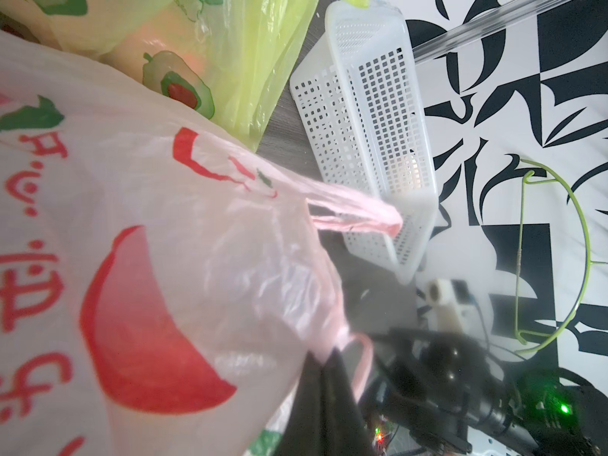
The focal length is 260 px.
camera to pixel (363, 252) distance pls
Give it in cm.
approximately 39.6 cm
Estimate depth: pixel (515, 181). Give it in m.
approximately 0.588 m
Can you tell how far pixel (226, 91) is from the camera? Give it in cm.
approximately 18.6 cm
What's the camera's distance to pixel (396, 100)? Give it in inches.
approximately 18.2 in
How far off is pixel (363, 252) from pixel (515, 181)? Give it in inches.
approximately 19.1 in
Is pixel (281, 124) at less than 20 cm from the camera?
no
